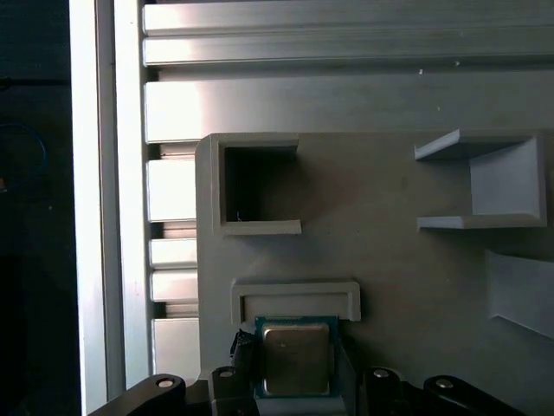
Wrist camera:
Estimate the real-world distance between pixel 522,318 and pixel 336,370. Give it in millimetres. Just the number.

84

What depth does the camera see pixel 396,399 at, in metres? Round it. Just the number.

0.10

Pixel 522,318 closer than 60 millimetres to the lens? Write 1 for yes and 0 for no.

0

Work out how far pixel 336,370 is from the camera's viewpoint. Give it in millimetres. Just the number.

145

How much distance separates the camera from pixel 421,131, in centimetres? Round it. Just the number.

17

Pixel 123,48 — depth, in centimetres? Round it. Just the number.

17

